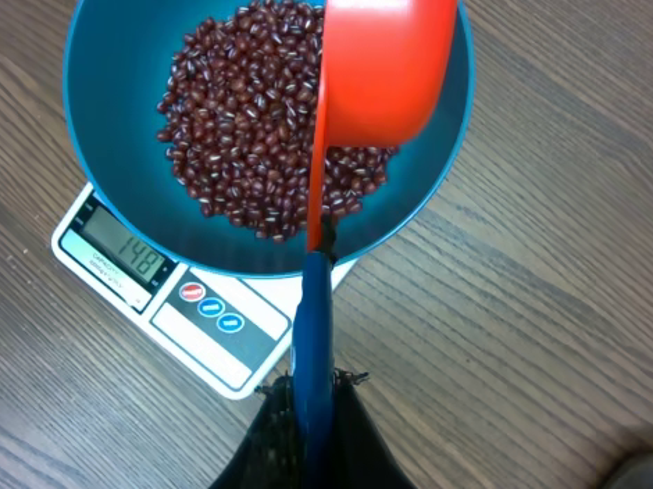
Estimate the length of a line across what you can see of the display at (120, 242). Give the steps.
Physical size ~ 5.0 cm
Endpoints: (90, 218), (156, 271)
Size in the image = sqrt((156 - 90)**2 + (271 - 218)**2) = 85 px
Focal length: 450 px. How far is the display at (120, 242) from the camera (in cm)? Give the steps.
Distance = focal length * physical size / size in the image = 450 * 5.0 / 85 = 26.5 cm
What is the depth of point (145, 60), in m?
0.221
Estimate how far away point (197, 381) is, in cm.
27.6
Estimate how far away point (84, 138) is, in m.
0.184
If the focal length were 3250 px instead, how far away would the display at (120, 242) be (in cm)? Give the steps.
Distance = focal length * physical size / size in the image = 3250 * 5.0 / 85 = 191.2 cm
